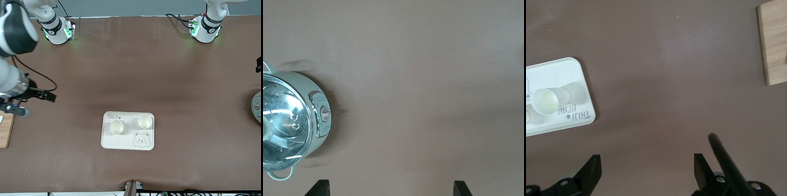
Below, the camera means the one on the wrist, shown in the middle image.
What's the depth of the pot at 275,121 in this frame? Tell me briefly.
I'd say 57.8 cm.
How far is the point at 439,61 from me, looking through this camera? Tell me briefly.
The camera is 59.5 cm from the point at 439,61.
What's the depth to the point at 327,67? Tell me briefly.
Roughly 62.4 cm.
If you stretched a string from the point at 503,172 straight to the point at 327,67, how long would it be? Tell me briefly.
I get 61.7 cm.
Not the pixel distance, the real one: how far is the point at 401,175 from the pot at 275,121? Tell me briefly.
About 39.2 cm apart.
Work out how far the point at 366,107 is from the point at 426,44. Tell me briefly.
Around 25.0 cm, point to point.
